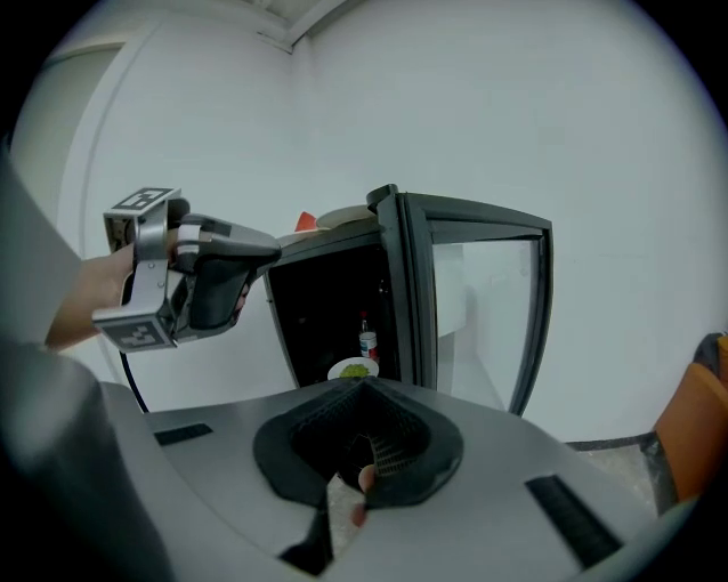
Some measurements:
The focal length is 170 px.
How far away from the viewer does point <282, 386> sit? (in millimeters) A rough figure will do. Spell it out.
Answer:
six hundred eighty-seven millimetres
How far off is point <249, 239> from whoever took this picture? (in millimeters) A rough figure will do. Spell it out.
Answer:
one hundred forty-six millimetres
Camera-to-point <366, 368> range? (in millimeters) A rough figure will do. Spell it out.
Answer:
four hundred ninety-four millimetres
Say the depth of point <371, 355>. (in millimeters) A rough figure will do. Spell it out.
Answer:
five hundred ninety-seven millimetres
